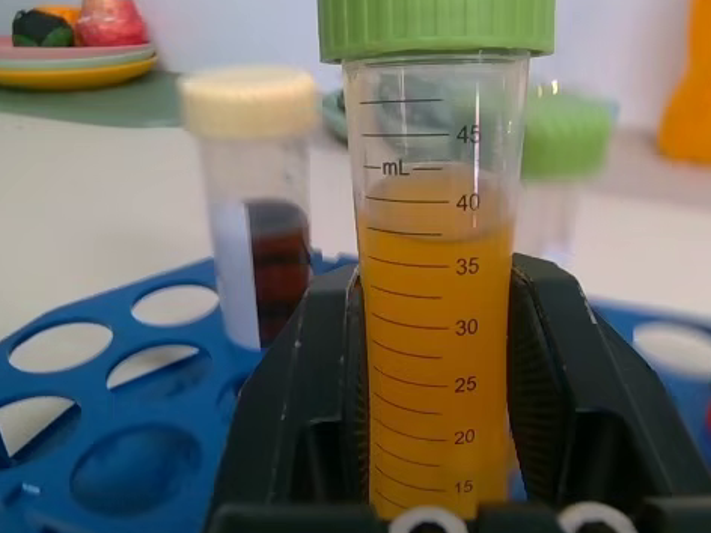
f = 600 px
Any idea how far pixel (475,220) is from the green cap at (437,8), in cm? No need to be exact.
Close to 3 cm.
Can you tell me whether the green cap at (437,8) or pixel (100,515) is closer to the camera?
The green cap at (437,8) is closest.
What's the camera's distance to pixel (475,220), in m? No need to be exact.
It's roughly 0.08 m from the lens.
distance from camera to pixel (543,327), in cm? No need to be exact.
About 8 cm.
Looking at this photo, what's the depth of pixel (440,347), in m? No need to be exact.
Depth: 0.09 m.
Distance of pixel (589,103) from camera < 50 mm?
No
